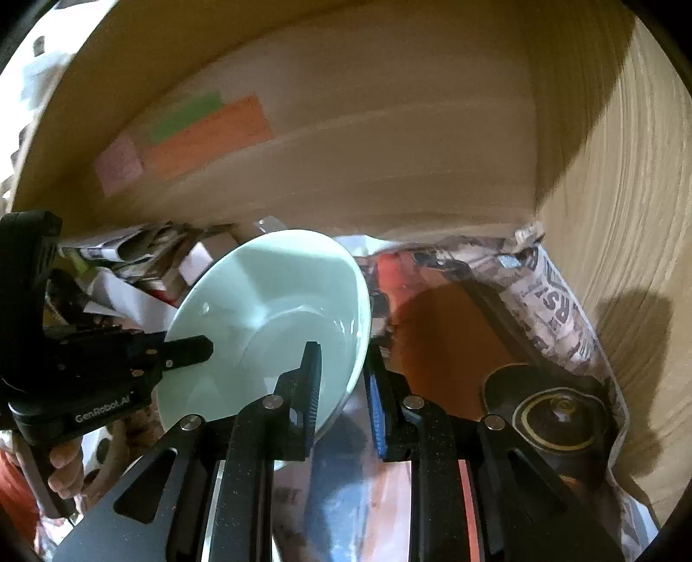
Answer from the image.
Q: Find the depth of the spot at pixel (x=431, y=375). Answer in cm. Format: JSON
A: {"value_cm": 22.3}
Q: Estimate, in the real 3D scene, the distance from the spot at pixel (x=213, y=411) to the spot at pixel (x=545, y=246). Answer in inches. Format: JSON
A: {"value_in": 15.0}
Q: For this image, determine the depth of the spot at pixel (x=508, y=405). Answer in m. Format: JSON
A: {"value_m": 0.175}
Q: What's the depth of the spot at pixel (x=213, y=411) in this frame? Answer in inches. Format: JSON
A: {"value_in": 5.9}
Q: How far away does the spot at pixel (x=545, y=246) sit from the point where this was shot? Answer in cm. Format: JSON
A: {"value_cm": 25.6}
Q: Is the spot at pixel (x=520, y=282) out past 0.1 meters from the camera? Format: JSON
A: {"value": true}
